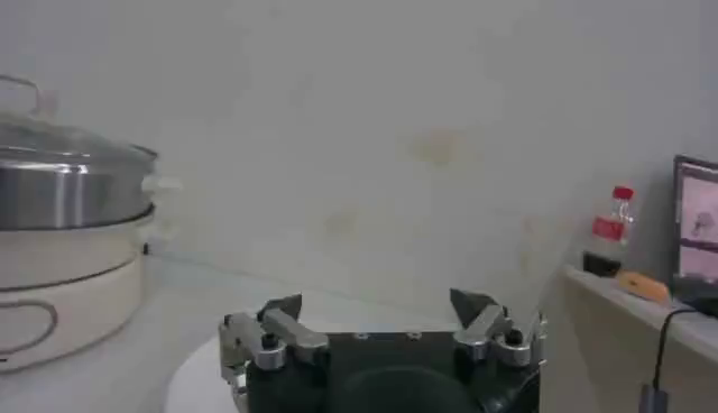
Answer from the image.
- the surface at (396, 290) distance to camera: 739 mm.
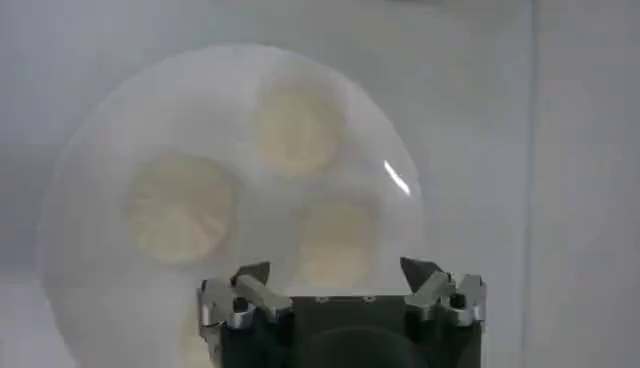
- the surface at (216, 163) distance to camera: 270 mm.
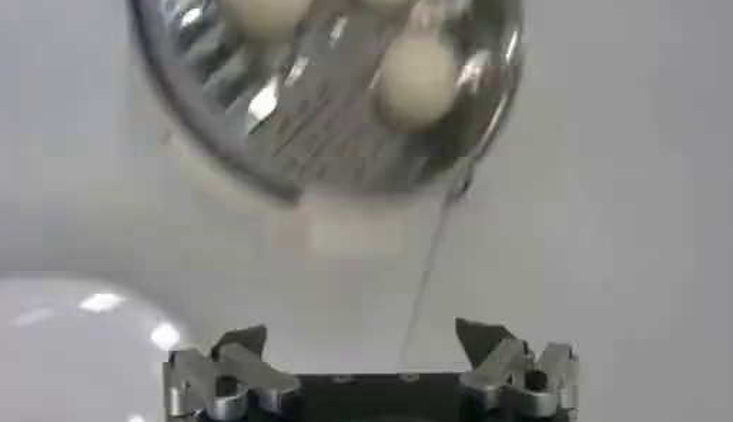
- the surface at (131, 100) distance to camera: 432 mm.
